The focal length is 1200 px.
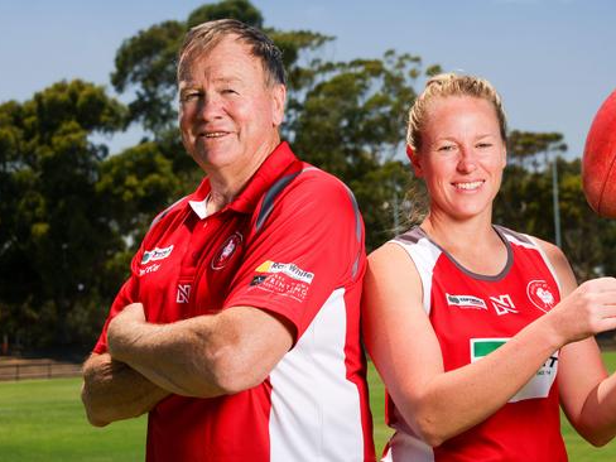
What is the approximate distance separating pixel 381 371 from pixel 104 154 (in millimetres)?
59934

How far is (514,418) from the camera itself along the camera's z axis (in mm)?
3784

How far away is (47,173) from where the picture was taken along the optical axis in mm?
61010

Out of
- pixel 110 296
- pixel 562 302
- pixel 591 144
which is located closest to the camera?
pixel 562 302

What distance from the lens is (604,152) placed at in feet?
13.7

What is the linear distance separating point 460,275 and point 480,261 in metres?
0.14

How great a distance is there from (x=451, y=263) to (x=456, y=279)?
0.07m

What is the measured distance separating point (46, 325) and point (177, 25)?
62.3 feet

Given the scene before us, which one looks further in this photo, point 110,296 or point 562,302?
point 110,296

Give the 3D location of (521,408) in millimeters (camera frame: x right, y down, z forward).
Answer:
(683, 567, 3807)

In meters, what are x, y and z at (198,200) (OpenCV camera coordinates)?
(-0.38, -0.11, 4.13)

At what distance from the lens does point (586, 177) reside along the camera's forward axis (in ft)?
14.0

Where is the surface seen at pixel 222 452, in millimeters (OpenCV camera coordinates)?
(-250, 651, 3524)

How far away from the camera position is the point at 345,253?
363cm

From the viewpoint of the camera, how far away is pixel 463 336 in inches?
147

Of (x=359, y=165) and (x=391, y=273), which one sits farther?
(x=359, y=165)

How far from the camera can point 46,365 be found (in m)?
51.2

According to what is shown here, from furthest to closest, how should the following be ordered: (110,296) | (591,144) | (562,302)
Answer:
(110,296) > (591,144) > (562,302)

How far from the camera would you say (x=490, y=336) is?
147 inches

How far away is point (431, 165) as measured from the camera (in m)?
3.92

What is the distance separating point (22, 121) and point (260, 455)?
61454 millimetres

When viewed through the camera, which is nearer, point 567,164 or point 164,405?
point 164,405

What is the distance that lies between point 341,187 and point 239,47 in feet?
1.84
